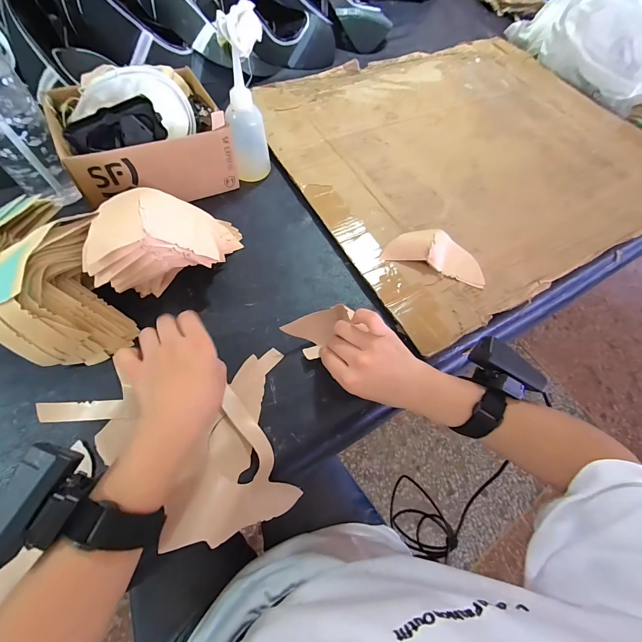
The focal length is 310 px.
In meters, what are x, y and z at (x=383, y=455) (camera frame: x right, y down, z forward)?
(0.213, 0.462, 1.052)

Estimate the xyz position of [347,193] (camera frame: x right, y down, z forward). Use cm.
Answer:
(4.3, -20.5, 49.4)

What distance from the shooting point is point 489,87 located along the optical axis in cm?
70.6

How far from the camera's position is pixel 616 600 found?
0.653 ft

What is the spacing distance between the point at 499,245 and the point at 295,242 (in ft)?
1.031

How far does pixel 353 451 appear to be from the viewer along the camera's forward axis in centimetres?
105.3

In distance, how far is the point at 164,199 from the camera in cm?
33.9

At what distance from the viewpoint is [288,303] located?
1.353 ft

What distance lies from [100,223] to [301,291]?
232mm

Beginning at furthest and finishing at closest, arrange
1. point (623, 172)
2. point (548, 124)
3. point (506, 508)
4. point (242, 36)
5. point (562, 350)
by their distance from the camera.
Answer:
point (562, 350) → point (506, 508) → point (548, 124) → point (623, 172) → point (242, 36)

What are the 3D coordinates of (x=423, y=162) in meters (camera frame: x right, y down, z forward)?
(0.187, -0.288, 0.557)

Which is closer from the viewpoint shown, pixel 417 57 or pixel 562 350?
pixel 417 57

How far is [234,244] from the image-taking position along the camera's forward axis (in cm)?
44.1

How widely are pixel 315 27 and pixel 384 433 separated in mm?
1140

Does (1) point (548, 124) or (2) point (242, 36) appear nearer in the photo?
(2) point (242, 36)

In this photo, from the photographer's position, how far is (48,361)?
330mm

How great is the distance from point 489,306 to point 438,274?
0.079 metres

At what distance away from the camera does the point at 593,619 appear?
0.194 meters

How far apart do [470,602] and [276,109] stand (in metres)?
0.733

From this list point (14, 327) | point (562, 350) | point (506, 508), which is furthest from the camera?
point (562, 350)

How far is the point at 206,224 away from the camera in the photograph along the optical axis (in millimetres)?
393

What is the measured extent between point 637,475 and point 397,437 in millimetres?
875
